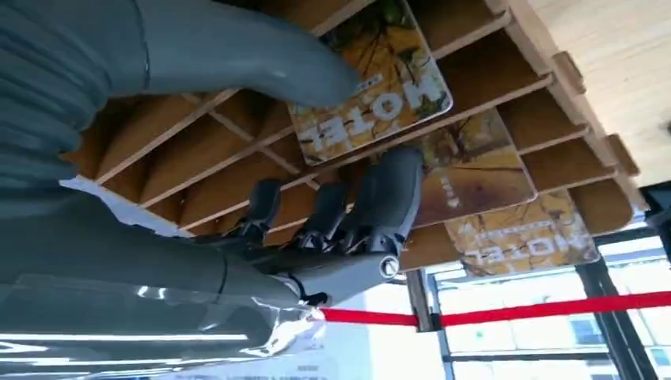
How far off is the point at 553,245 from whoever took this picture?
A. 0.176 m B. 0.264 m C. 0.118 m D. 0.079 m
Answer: A.
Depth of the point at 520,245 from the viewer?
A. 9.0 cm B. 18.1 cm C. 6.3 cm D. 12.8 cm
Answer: B.
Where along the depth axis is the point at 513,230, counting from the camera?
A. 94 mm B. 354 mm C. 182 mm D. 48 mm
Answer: C.
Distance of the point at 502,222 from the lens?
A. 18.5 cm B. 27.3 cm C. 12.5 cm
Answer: A.
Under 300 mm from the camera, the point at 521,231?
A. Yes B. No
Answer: A.
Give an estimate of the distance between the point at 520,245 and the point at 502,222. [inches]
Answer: 0.6 in.
